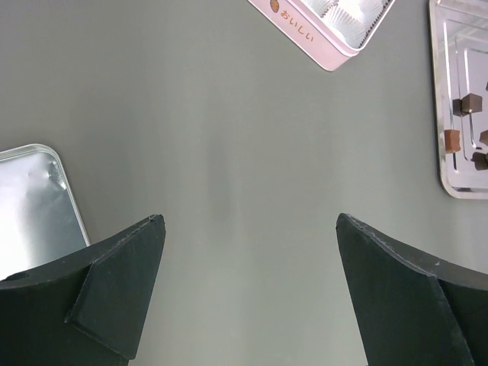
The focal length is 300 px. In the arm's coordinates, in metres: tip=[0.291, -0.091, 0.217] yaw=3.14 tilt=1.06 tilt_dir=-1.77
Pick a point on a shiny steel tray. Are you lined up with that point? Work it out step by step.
Shiny steel tray: pixel (41, 225)
Spot straight below the gripper: (194, 226)
Error right in the picture ≈ -0.151 m
Error up in the picture ≈ 0.000 m
Picture right, in the arm's axes = (cos(yaw), sin(yaw)) = (cos(3.14), sin(3.14)) = (-1.000, 0.002)
Picture up, in the arm's axes = (-sin(yaw), cos(yaw)) = (-0.002, -1.000)
Move = error right × picture right + error up × picture up = -0.151 × (-1.000, 0.002) + 0.000 × (-0.002, -1.000) = (0.151, 0.000) m
New position = tip + move = (0.291, -0.091) + (0.151, 0.000) = (0.442, -0.091) m
Distance to move = √(0.151² + 0.000²) = 0.151 m
Lined up (within 0.02 m)? 0.151 ≥ 0.02, so no
